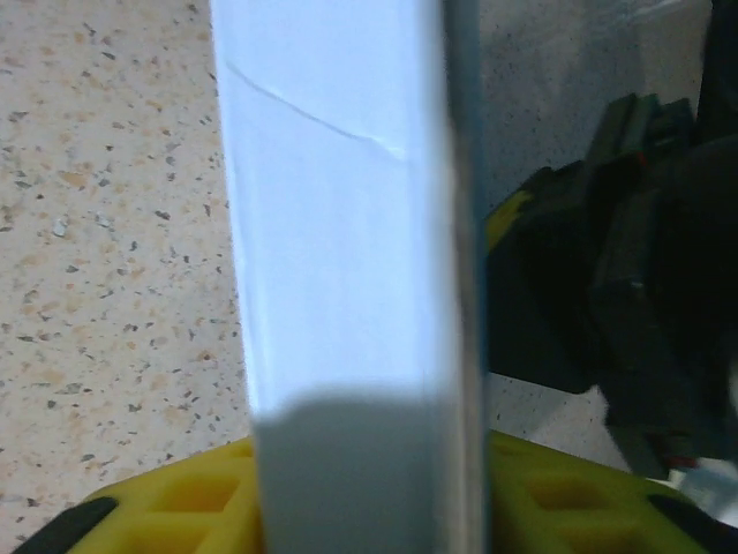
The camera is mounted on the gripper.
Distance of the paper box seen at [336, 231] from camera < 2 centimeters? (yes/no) no
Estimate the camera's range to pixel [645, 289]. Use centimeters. 8 centimeters.
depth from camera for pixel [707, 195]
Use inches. 4 inches.
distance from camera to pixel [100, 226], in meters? Roughly 0.13 meters from the viewpoint.
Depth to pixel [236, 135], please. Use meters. Its depth is about 0.05 meters.
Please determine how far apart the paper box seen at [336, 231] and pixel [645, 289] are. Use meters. Roughly 0.06 meters.
